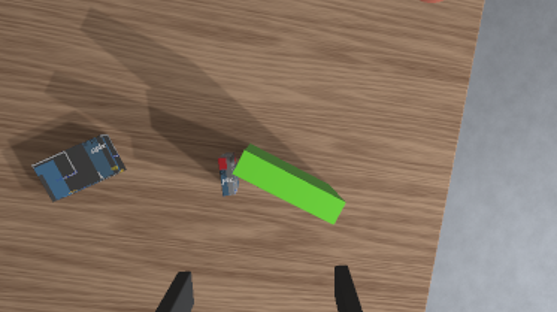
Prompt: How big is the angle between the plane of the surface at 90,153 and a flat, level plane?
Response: 0°

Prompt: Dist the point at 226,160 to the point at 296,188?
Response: 0.102 m

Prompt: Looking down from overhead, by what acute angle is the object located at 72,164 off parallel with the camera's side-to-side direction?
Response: 24°

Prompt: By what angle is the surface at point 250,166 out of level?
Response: 0°

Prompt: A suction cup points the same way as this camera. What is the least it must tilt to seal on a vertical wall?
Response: 84°

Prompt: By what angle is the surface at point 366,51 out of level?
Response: 0°

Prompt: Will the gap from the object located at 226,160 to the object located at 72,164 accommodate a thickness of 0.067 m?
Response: yes

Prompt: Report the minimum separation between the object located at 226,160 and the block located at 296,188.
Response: 0.006 m

